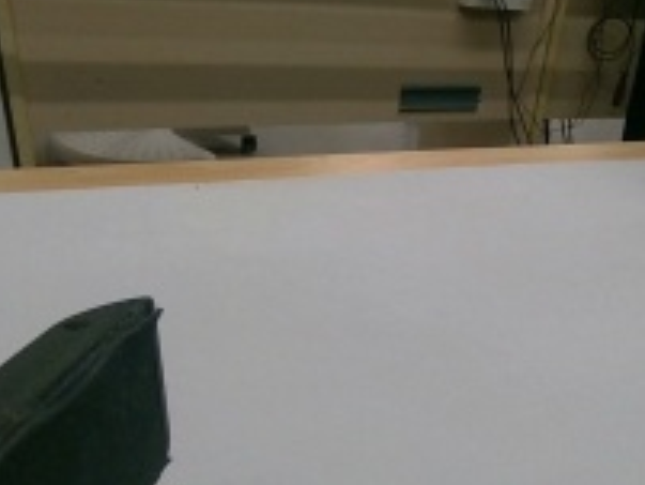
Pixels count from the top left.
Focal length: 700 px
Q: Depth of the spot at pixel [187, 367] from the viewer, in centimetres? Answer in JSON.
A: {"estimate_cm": 28.0}
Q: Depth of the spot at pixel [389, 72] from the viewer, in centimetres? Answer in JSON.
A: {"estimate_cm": 160.2}
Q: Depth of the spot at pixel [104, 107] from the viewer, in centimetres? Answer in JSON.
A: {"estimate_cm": 146.6}
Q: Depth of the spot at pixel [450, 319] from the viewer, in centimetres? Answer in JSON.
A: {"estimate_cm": 31.8}
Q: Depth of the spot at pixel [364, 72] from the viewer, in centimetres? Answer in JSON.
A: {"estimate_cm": 158.4}
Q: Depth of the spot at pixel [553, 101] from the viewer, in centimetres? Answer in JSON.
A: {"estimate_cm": 176.0}
